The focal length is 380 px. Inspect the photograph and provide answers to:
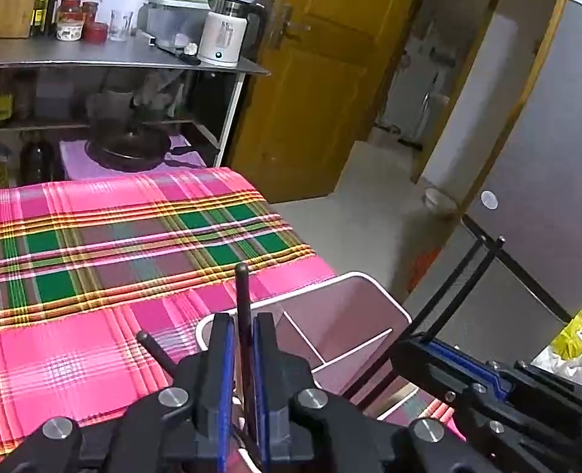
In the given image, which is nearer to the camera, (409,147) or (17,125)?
(17,125)

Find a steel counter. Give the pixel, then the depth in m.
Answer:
(81, 57), 0.891 m

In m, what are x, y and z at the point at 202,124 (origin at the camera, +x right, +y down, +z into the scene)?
(-0.375, -0.486, 1.536)

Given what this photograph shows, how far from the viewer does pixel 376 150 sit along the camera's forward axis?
335.3 cm

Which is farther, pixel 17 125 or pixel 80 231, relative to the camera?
pixel 17 125

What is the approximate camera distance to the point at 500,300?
100.8 cm

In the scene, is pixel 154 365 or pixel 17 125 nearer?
pixel 154 365

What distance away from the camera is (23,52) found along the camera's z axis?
80.5 cm

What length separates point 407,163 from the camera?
3425mm

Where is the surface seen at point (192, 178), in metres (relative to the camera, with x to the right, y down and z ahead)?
(-0.159, -0.094, 0.588)

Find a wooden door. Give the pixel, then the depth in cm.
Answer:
(350, 14), 145.1 cm

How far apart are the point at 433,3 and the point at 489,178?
2.87 m

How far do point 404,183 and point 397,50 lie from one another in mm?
1241

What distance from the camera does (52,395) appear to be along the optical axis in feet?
0.79

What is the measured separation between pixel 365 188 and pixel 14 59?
224.9 centimetres

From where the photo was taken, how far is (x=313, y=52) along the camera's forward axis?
4.822ft

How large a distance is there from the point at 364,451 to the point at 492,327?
1.19 metres

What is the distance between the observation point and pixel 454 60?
10.841 ft

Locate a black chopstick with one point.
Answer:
(243, 295)

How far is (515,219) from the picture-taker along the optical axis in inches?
37.78
